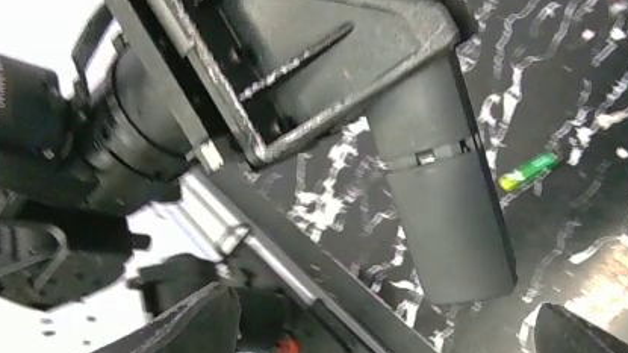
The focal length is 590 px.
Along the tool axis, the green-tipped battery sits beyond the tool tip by 23.1 cm.
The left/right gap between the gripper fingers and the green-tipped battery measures 11.1 cm right.
